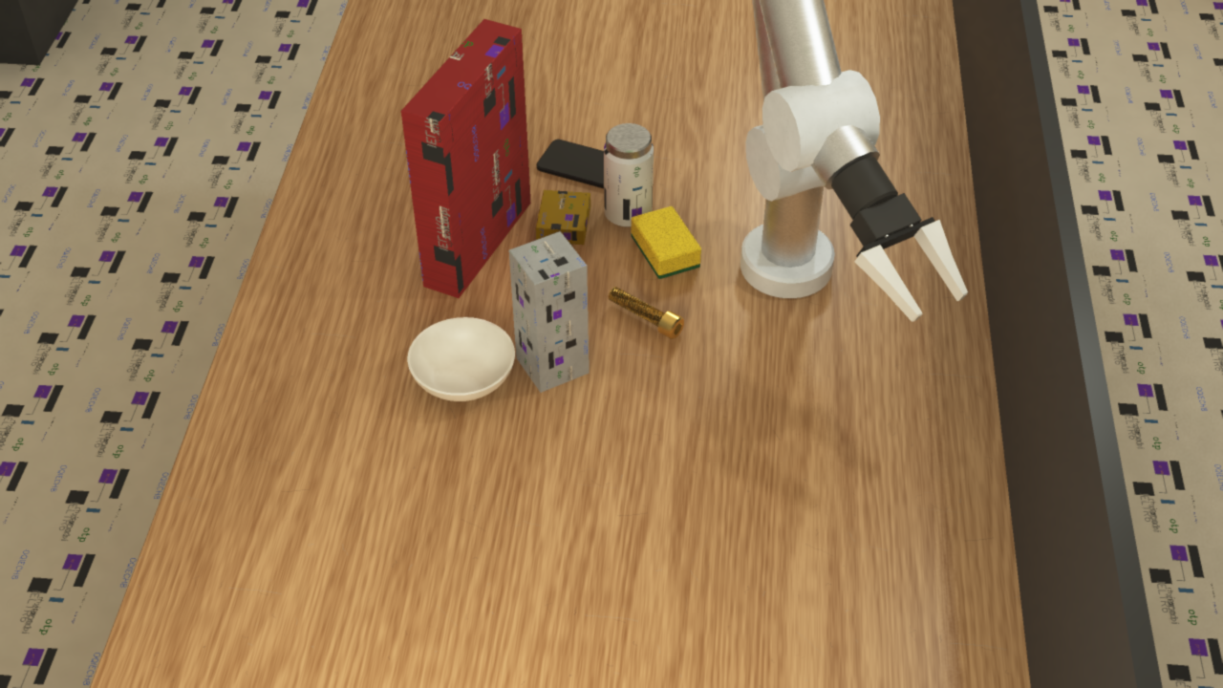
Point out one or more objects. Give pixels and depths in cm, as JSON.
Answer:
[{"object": "bolt", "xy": [649, 312], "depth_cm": 190.7}, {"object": "box", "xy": [564, 215], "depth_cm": 203.0}]

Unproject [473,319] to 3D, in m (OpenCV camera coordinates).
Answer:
(-0.171, -0.030, 1.875)

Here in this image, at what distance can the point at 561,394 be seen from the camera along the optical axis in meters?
1.842

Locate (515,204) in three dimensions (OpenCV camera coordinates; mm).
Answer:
(-129, -189, 2036)

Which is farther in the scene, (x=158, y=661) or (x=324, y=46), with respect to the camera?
(x=324, y=46)

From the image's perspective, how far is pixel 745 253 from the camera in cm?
196.5

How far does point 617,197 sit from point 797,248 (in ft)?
0.839

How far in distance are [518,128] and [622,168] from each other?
5.72 inches

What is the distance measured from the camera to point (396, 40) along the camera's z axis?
2356mm

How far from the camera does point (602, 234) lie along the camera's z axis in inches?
80.42

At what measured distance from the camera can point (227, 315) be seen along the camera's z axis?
3013mm

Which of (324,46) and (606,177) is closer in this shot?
(606,177)

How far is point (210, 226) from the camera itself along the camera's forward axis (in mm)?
3197

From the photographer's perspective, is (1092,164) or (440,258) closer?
(440,258)

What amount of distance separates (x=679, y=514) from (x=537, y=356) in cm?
25.8

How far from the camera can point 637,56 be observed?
232.5 cm

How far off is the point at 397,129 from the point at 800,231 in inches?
25.52

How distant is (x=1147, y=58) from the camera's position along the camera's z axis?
3606mm
